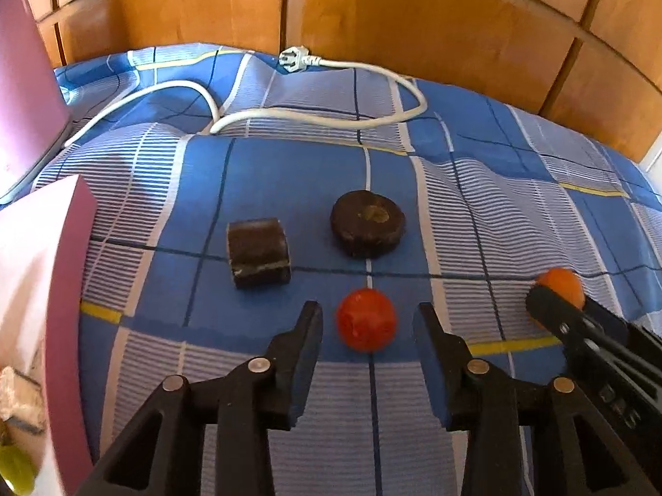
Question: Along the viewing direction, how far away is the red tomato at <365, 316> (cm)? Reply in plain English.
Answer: Along the camera's viewing axis, the red tomato at <365, 316> is 12.3 centimetres out.

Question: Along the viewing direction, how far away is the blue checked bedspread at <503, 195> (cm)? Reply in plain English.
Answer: Along the camera's viewing axis, the blue checked bedspread is 21.9 centimetres out.

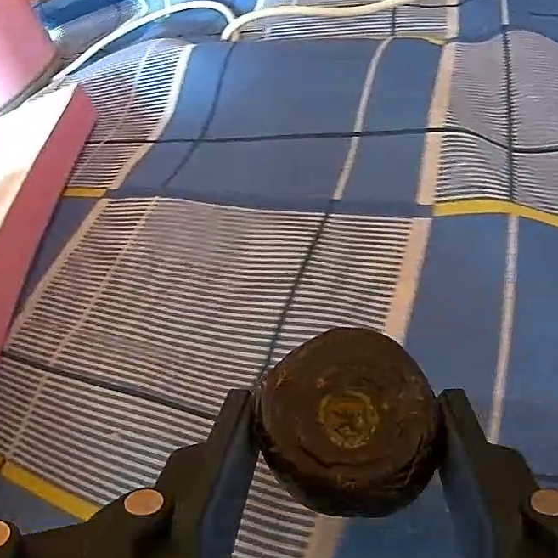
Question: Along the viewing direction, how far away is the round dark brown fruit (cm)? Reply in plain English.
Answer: Along the camera's viewing axis, the round dark brown fruit is 10.2 centimetres out.

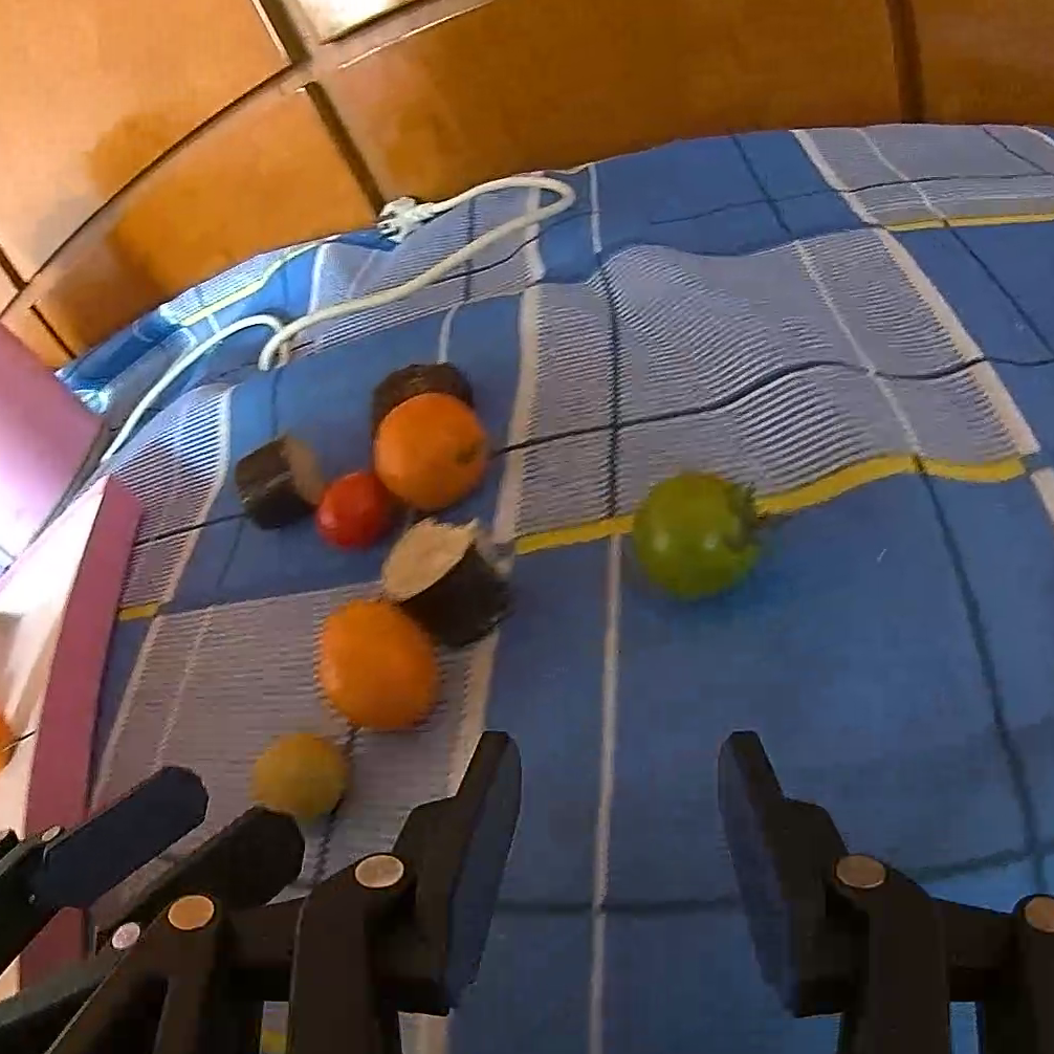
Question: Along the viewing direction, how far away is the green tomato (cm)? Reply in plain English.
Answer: Along the camera's viewing axis, the green tomato is 15.0 centimetres out.

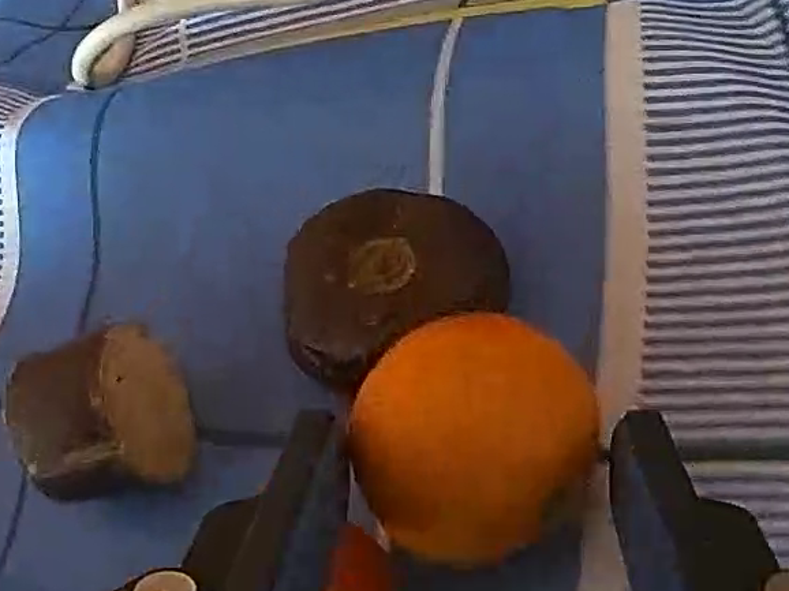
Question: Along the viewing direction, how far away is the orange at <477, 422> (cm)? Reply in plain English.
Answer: Along the camera's viewing axis, the orange at <477, 422> is 10.3 centimetres out.

